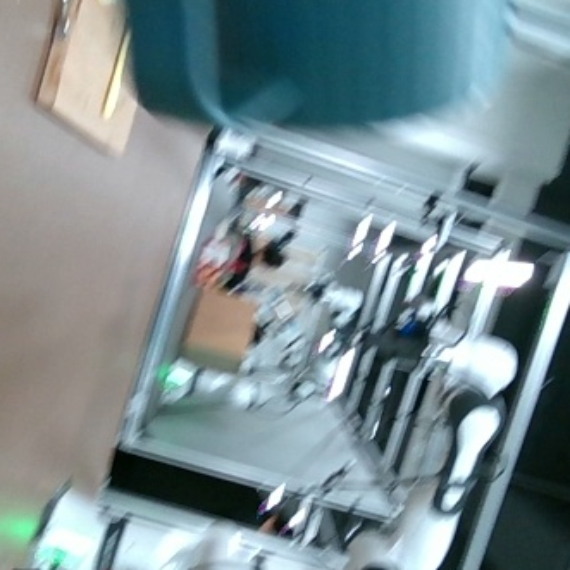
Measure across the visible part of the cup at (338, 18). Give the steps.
True size ≈ 8.4 cm
Edge pixels: (128, 18), (505, 18)
Size in the image = 505 - 128 = 377 px
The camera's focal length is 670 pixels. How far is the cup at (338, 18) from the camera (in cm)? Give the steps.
Depth = focal length * true size / size in the image = 670 * 8.4 / 377 = 14.9 cm
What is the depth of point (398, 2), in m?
0.139
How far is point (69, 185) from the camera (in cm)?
81.3
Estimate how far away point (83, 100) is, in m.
0.708
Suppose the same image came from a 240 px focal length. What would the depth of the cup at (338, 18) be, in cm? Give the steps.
Depth = focal length * true size / size in the image = 240 * 8.4 / 377 = 5.3 cm
